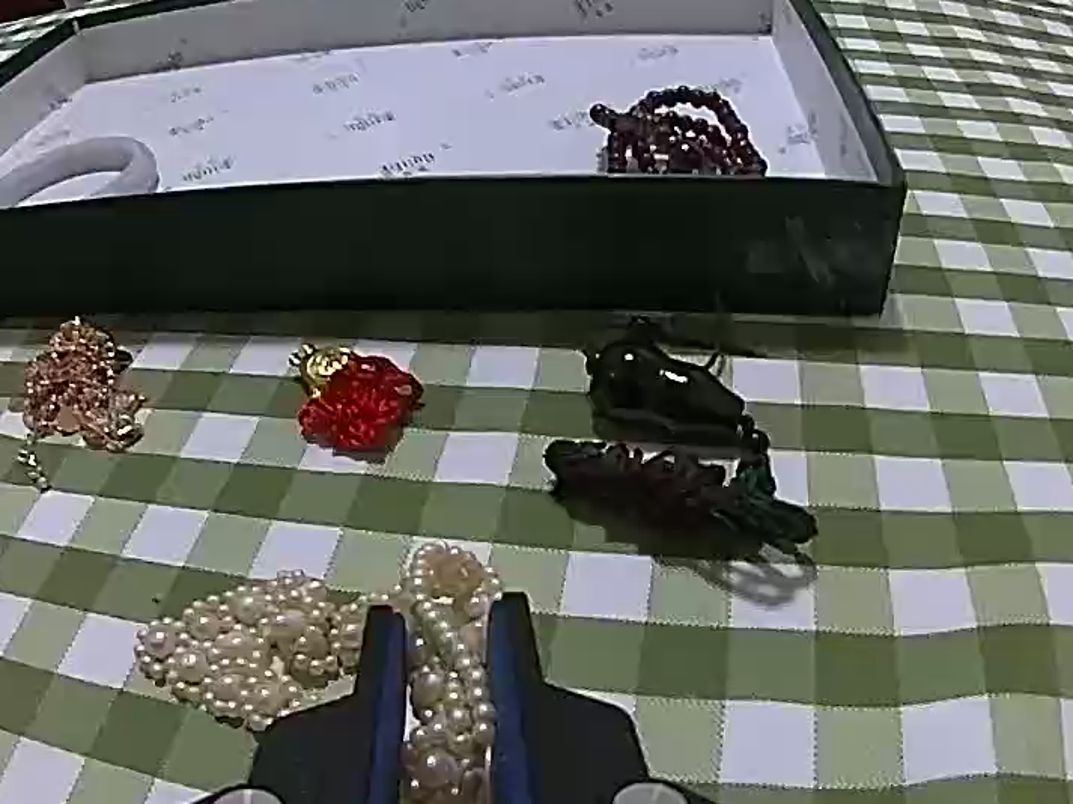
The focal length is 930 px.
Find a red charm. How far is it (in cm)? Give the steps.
Pixel: (364, 396)
Opposite edges: (346, 452), (361, 355)
Size in the image = √((361 - 346)² + (452 - 355)²) = 98 px
Real size ≈ 2.1 cm
Distance = focal length × real size / size in the image = 930 × 2.1 / 98 = 19.9 cm
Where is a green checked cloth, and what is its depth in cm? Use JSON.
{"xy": [1067, 586], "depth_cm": 13.5}
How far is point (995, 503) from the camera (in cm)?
15.2
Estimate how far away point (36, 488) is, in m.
0.192
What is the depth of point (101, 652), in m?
0.155
